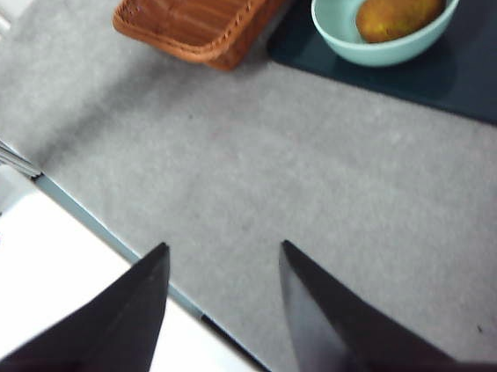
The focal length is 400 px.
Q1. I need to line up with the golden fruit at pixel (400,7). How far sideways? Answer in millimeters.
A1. 151 millimeters right

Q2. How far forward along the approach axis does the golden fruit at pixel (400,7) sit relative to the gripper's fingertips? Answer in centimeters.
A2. 25.8 centimeters

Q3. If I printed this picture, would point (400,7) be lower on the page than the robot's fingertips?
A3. no

